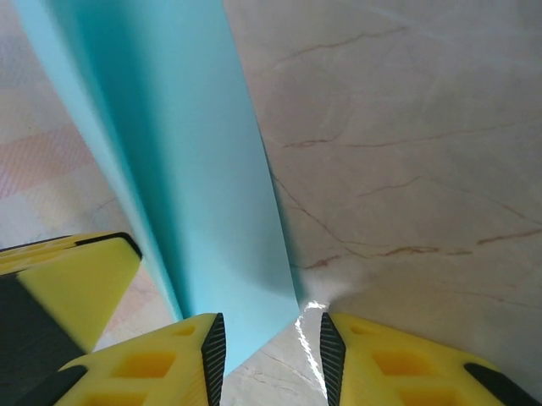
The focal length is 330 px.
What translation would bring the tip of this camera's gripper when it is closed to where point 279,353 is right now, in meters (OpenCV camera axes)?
(0.003, 0.019, 0.028)

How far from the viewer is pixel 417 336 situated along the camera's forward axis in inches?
2.91

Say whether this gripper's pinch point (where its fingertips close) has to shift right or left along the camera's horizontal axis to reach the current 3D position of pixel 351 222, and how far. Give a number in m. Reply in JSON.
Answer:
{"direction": "right", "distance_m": 0.017}

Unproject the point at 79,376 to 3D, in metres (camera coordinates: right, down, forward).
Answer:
(-0.034, 0.031, 0.059)

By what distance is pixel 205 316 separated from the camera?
0.278ft

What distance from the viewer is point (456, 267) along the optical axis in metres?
0.06

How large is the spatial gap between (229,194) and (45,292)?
0.07 meters

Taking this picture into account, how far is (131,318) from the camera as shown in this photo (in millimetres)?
237

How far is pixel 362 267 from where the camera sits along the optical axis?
75mm

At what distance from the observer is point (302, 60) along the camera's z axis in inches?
2.38

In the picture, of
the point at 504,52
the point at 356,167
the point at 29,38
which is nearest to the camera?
the point at 504,52

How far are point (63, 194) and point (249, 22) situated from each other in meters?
0.18

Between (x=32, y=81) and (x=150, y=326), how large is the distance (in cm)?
15.2

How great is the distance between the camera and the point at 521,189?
1.91 inches

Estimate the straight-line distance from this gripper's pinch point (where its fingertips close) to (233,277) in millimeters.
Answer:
19

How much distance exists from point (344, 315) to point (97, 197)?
13.1cm

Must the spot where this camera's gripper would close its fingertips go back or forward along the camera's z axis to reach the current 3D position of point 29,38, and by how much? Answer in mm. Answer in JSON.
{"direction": "forward", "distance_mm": 30}

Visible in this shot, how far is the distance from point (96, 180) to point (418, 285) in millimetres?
139

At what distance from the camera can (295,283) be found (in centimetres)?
9.4

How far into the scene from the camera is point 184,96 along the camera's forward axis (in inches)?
3.10

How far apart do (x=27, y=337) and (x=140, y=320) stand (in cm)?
12.5

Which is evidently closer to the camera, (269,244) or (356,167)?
(356,167)

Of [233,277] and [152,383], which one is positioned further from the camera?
[233,277]

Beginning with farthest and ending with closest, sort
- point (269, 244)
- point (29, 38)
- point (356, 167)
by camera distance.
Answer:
1. point (29, 38)
2. point (269, 244)
3. point (356, 167)

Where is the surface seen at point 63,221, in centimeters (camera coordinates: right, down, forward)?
(-13.9, 1.2, 22.5)

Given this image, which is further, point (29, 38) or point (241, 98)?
point (29, 38)

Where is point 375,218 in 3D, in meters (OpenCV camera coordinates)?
(0.022, 0.003, 0.067)
